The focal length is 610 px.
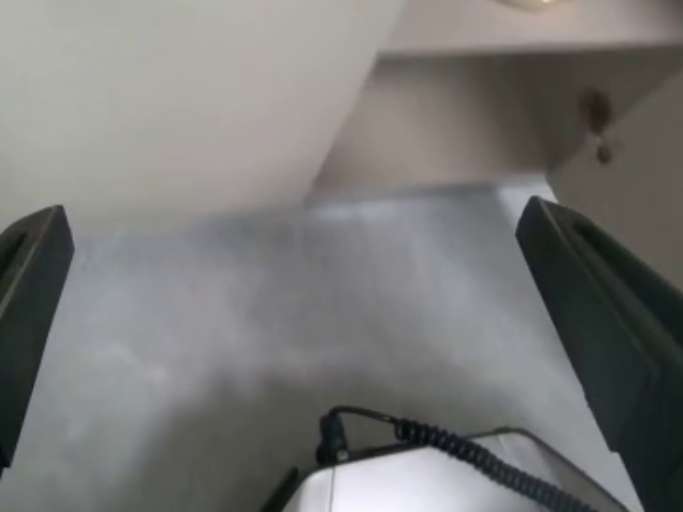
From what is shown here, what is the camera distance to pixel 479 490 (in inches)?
24.34

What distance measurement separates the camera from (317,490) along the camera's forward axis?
569 mm

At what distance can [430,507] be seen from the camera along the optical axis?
1.968 feet

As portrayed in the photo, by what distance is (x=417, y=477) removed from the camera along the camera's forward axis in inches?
23.68

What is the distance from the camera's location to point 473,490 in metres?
0.616
